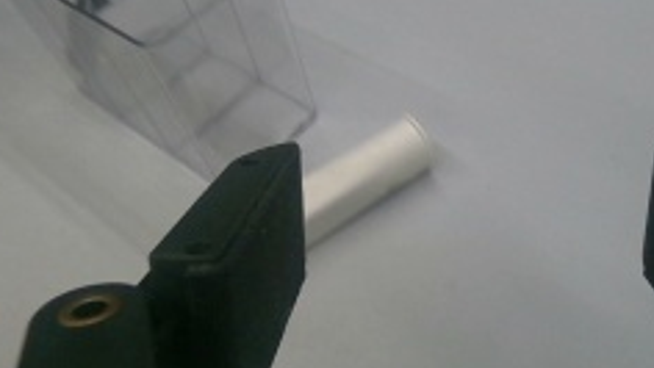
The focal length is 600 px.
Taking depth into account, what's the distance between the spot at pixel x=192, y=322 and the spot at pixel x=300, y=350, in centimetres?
16.5

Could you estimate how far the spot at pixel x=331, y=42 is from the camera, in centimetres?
32.7

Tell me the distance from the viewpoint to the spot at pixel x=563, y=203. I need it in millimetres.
240

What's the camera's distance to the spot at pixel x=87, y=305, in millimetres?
73

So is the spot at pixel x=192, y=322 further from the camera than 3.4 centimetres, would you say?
yes

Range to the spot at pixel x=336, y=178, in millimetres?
244

